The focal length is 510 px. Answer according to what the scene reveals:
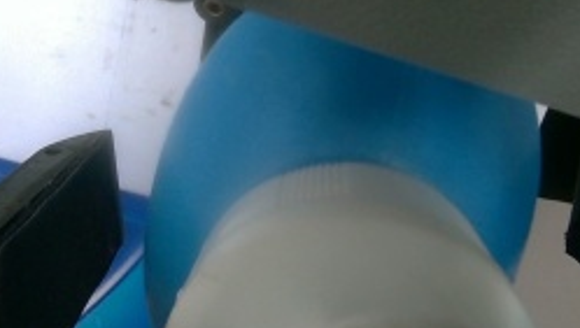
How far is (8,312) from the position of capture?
7.8cm

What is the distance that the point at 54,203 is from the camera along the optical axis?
0.298 ft

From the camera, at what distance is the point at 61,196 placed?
0.305 ft

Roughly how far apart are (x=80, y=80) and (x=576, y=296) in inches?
16.81

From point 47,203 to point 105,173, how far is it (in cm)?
2.4

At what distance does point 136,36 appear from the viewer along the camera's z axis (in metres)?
0.35

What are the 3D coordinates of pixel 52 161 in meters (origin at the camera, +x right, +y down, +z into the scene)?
(-0.047, -0.001, 0.100)

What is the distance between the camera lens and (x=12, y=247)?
7.9 centimetres

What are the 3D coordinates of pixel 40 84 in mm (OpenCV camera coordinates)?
(-182, -58, 365)

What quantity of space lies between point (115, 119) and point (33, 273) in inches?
11.90

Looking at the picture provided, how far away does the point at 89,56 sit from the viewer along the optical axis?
1.165ft

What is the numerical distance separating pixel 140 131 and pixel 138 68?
0.153 ft

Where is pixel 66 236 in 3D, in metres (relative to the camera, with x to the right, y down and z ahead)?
(-0.042, 0.013, 0.096)

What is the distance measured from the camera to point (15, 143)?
38.2cm

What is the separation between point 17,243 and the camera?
0.262ft

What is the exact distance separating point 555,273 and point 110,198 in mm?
408

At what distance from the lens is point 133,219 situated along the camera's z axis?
35.3 cm
